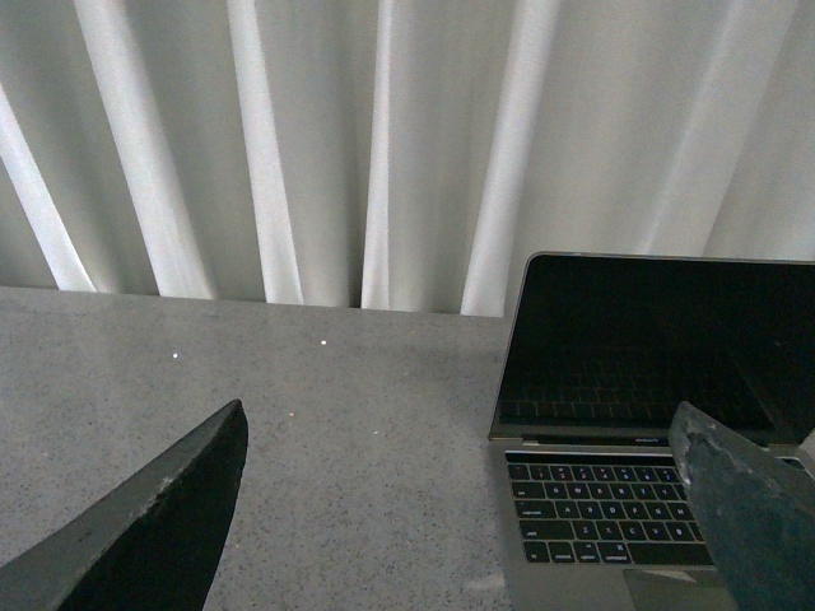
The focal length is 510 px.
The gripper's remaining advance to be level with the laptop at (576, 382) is 26 cm.
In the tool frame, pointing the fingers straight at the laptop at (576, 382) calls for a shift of 13 cm right and 19 cm down.
